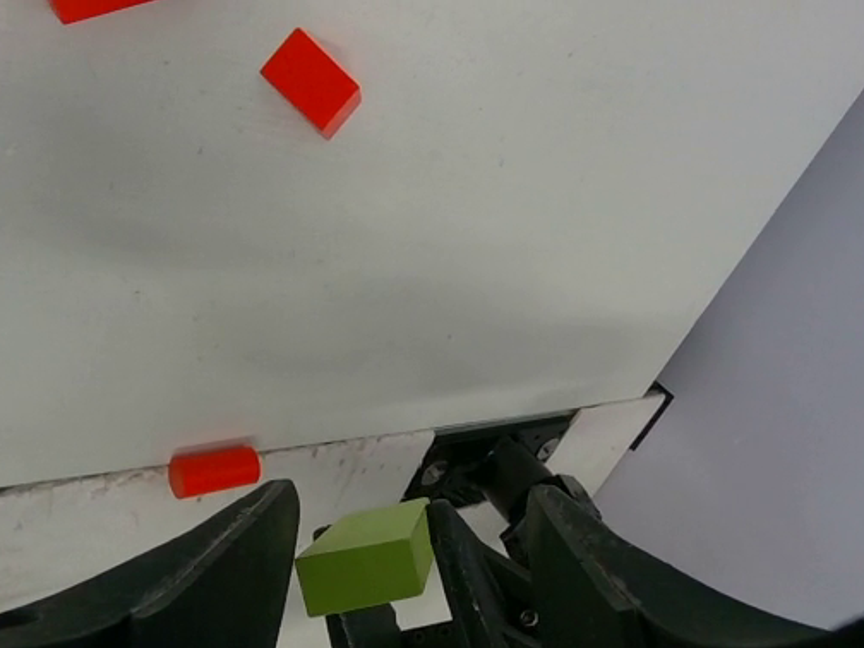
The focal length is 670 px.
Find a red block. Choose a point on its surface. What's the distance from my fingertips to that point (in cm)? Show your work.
Where the fingertips would meet: pixel (412, 494), depth ≈ 14.9 cm
Red block: pixel (300, 69), depth ≈ 27.9 cm
Ahead = object depth − fingertip depth = 27.9 − 14.9 = 13.0 cm
Right of the fingertips ≈ -5.2 cm
Down from the fingertips ≈ -16.3 cm
Straight-line distance = √(ahead² + right² + down²) = √(13.0² + (-5.2)² + (-16.3)²) = 21.5 cm
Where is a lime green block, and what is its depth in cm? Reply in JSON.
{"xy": [372, 558], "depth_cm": 13.7}
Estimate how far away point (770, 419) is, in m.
0.742
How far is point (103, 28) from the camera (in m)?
0.236
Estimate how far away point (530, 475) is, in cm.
60.1
